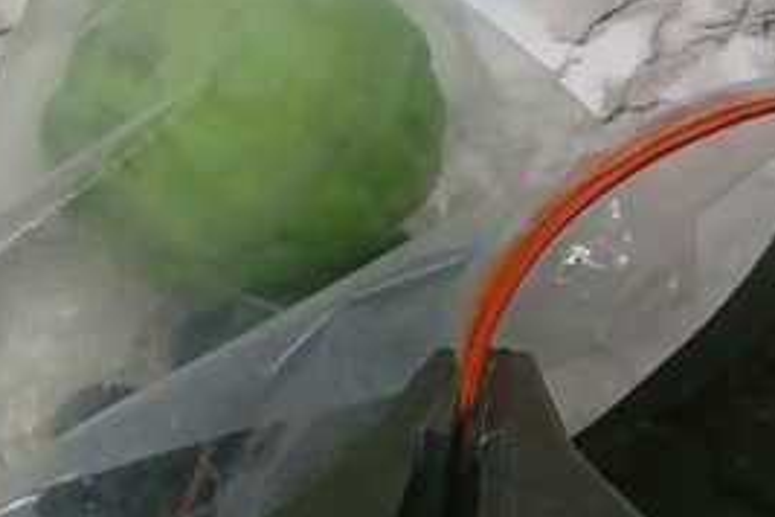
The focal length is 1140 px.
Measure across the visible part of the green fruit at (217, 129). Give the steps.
Physical size ≈ 7.0 cm
Edge pixels: (90, 223), (394, 0)
Apparent size = √((394 - 90)² + (223 - 0)²) = 377 px
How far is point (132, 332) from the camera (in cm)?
22.4
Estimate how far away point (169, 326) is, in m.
0.225
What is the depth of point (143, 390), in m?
0.224
